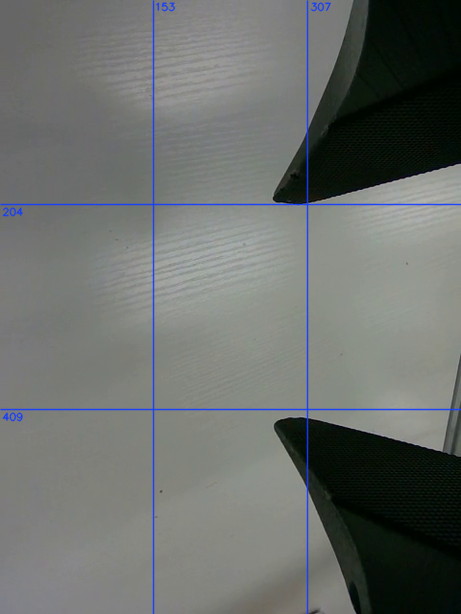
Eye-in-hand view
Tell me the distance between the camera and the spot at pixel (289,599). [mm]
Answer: about 474 mm
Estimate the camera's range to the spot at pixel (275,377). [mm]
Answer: about 314 mm
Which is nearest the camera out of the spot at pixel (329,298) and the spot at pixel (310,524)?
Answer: the spot at pixel (329,298)
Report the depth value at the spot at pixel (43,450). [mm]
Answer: about 258 mm
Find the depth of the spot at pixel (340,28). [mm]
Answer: about 225 mm
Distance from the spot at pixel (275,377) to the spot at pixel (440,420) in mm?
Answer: about 263 mm
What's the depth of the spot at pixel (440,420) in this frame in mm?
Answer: about 446 mm
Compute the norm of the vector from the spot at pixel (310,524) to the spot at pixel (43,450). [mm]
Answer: about 313 mm
